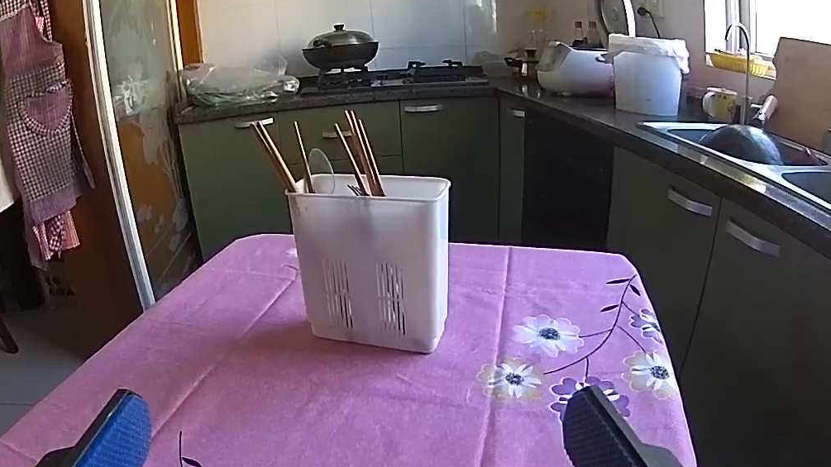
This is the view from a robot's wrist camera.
Please say whether the white utensil basket at (370, 254) is too wide for gripper fingers that open to 8.2 cm. (yes/no)
Yes
which direction in depth does the apron travel to get to the white utensil basket at (370, 254): farther from the camera or closer to it?
Closer
To bring the white utensil basket at (370, 254) to the apron, should the robot move it toward the left or the right side of the image?
Left
In the image, does the white utensil basket at (370, 254) appear up or down from the apron?
Down
